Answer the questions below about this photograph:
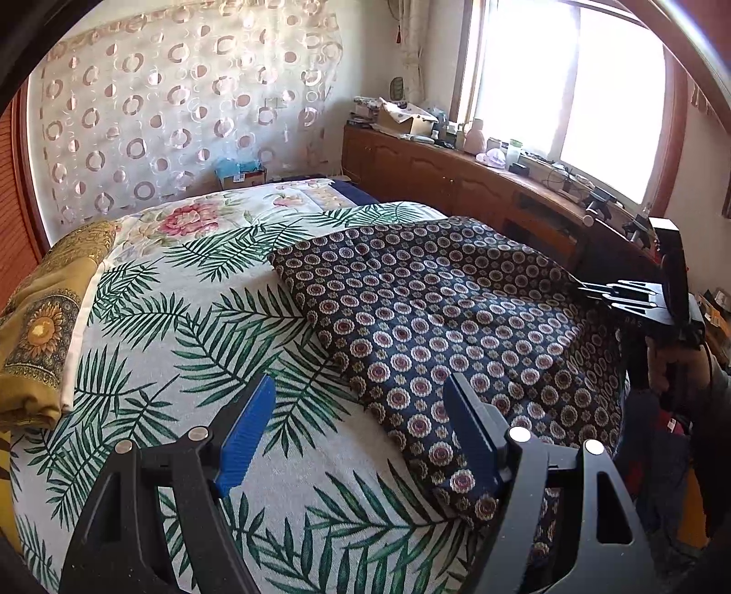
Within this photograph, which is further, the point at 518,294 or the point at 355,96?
the point at 355,96

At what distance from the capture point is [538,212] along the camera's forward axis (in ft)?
3.301

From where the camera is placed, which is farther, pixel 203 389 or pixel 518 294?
pixel 518 294

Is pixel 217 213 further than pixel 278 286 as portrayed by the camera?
Yes

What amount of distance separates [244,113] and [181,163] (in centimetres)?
54.1

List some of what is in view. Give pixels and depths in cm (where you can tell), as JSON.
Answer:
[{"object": "patterned curtain", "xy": [182, 114], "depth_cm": 122.7}, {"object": "palm-leaf bedspread", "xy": [192, 329], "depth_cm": 21.9}, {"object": "folded mustard-yellow cloth", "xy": [41, 320]}, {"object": "wooden cabinet", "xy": [457, 182], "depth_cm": 131.2}]

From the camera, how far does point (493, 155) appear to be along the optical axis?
47.19 inches

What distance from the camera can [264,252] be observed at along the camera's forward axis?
0.321 meters

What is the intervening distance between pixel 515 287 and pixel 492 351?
10.7 centimetres

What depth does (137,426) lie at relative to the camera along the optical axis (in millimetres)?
140

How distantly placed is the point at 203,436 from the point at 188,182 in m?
2.056

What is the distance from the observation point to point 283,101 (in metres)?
1.530

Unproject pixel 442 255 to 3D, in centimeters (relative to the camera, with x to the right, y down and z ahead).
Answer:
(9.4, -5.7, 30.2)

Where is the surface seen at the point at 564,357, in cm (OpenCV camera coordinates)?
(16.5, 4.1, 18.0)

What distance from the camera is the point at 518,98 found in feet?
3.824

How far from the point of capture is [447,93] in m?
1.482

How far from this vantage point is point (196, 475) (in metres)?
0.054

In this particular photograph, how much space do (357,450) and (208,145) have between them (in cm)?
203.3
